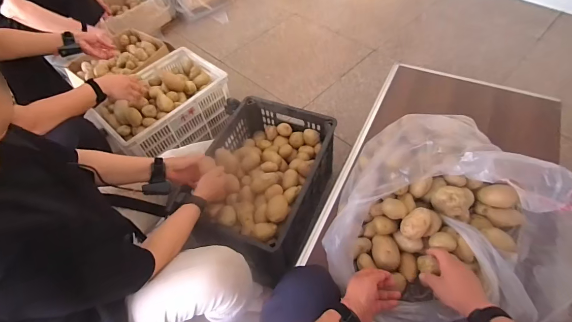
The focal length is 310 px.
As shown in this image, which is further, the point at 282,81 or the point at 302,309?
the point at 282,81

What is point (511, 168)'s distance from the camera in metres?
0.67

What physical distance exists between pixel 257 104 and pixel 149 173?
0.43m

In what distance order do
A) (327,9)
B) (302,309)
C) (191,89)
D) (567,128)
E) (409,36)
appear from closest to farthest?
(302,309), (191,89), (567,128), (409,36), (327,9)

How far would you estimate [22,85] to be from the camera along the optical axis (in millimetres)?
1101

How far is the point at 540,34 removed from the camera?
1691mm

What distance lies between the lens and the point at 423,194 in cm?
74.3

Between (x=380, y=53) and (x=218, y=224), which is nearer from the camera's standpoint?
(x=218, y=224)

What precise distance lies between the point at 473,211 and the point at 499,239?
0.313 feet

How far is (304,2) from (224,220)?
1782 mm

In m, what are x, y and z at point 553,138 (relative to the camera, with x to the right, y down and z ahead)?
(0.790, -0.065, 0.911)

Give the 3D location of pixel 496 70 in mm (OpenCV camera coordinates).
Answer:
(1090, -469, 1600)

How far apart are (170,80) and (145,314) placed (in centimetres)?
86.7

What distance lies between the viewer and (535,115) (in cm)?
91.3

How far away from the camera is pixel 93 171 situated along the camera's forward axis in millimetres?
738

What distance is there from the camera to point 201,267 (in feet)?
1.96

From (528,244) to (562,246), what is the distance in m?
0.06

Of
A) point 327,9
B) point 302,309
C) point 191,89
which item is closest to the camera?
point 302,309

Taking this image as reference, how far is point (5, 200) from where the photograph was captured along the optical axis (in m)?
0.46

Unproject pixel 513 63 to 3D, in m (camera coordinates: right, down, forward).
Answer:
(1.126, -0.485, 1.531)

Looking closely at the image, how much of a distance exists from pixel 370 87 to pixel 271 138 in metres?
0.66

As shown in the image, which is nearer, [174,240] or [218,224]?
[174,240]

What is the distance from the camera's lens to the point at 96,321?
23.06 inches
